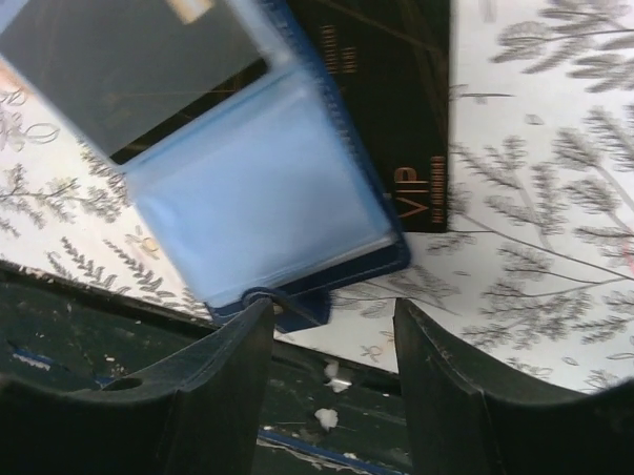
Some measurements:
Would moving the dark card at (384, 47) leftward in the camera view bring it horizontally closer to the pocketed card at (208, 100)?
Yes.
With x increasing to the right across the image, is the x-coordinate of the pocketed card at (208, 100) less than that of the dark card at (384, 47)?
Yes.
